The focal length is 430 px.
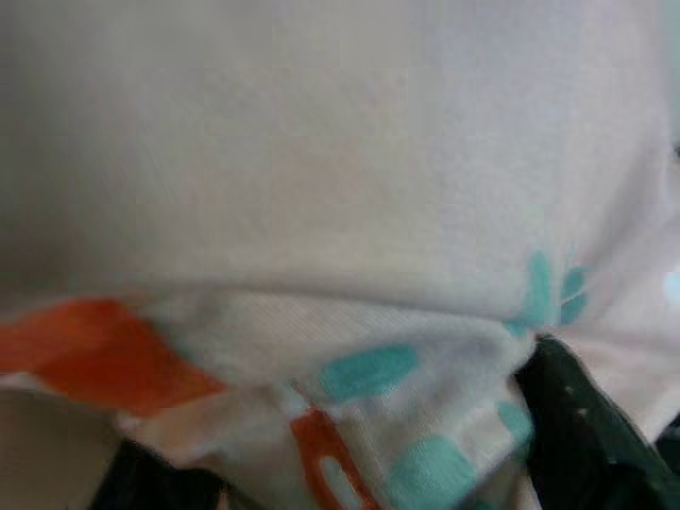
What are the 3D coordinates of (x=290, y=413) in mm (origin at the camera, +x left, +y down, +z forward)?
(8, 24, 64)

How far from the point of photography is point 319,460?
0.065 metres

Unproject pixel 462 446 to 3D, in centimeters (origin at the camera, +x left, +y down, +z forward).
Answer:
(-1.7, 2.8, 6.3)

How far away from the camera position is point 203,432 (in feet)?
0.210

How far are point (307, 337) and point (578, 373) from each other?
4.9cm

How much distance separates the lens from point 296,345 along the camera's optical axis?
0.206 ft

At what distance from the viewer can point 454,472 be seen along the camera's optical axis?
0.202 feet

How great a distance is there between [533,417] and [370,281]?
42mm

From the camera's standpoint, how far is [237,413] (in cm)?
6.4

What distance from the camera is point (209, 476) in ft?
0.221

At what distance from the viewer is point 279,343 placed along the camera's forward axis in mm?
63

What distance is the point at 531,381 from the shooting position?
77mm

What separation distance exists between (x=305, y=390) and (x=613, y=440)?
4.8cm

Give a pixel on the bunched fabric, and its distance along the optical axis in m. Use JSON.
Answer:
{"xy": [351, 372], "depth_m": 0.064}
